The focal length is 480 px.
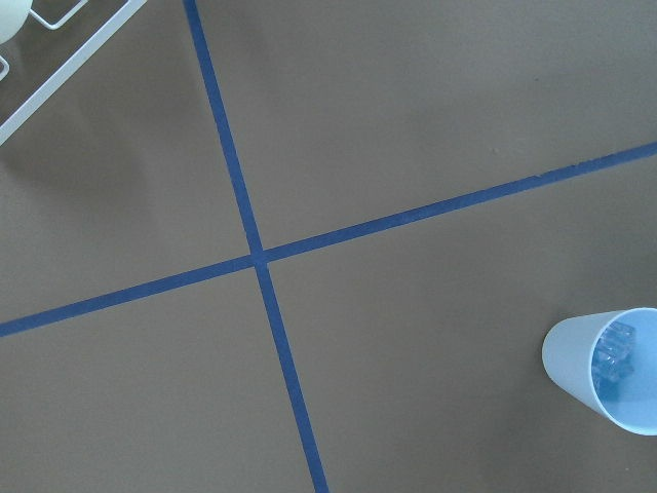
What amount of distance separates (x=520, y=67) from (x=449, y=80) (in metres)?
0.061

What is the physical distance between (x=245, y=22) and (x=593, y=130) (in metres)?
0.298

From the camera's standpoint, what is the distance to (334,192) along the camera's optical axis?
37.9 cm

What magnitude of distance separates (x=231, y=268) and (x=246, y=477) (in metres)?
0.158

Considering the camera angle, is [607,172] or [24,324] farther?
[607,172]

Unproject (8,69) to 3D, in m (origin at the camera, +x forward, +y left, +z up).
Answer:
(0.373, 0.252, 0.141)

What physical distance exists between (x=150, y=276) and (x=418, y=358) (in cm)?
21.7

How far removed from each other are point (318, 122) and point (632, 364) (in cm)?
29.8

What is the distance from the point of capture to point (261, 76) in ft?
1.261

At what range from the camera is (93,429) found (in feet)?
1.179

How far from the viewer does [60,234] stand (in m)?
0.369

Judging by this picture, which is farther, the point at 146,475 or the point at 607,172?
the point at 607,172

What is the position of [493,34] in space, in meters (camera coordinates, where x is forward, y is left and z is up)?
(0.394, -0.136, 0.178)

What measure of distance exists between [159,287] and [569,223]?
329 millimetres

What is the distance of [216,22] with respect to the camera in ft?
1.268

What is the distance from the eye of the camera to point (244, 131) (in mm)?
380

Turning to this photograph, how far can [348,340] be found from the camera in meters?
0.371

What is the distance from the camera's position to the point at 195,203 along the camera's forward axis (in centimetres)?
37.5

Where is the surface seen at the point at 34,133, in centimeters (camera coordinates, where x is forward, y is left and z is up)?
(37.4, 23.2, 9.1)

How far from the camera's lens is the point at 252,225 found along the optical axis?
0.375 m
